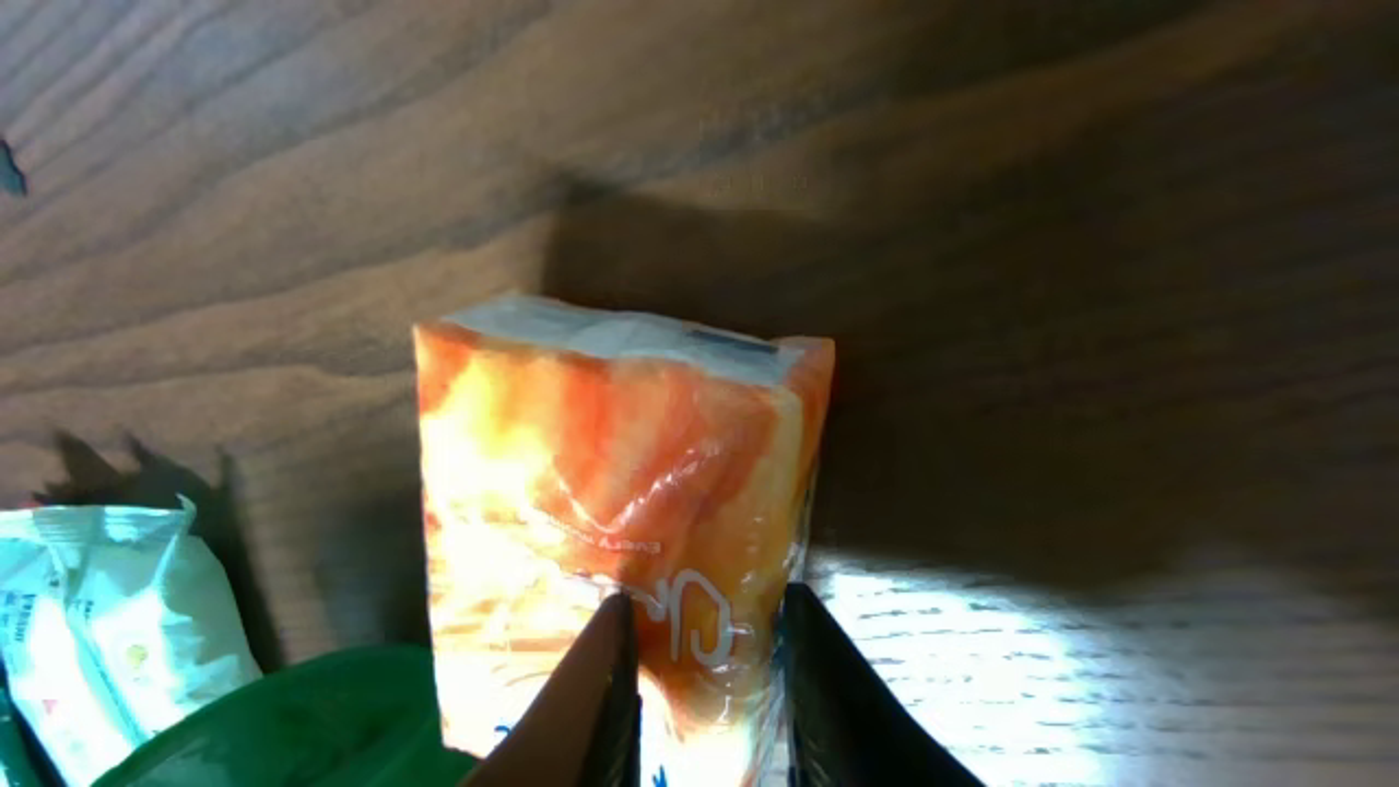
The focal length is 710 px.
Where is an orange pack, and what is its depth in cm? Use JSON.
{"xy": [619, 425], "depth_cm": 8.3}
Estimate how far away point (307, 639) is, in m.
0.172
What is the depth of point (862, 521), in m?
0.104
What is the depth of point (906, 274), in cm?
9.3
